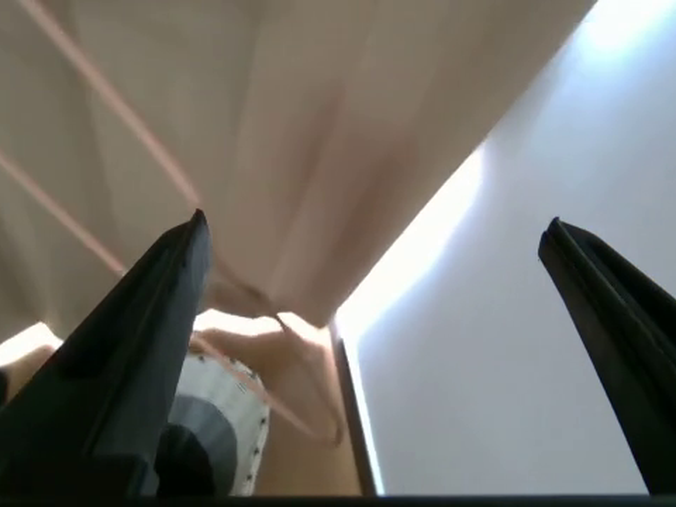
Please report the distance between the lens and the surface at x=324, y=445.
about 1.102 meters
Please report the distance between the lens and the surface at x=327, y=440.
about 1.109 meters
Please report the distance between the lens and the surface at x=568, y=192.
about 0.588 meters
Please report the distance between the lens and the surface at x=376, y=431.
about 1.020 meters
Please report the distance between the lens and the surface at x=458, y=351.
about 0.778 meters
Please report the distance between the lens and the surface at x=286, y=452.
about 1.066 meters
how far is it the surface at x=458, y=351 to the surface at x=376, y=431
about 0.357 meters
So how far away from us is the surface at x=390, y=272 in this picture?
about 0.960 meters
